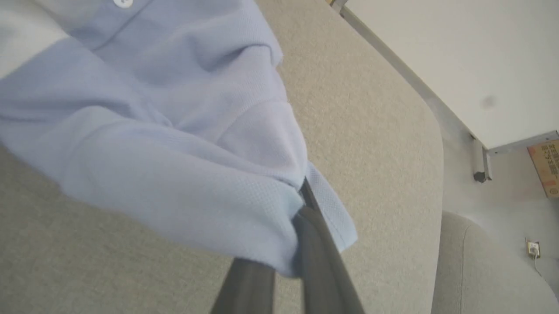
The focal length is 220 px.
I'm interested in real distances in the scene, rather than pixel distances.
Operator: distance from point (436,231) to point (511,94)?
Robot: 107.9 cm
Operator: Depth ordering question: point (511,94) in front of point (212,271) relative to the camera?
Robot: no
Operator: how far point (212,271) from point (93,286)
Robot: 7.4 cm
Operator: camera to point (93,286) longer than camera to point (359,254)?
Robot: no
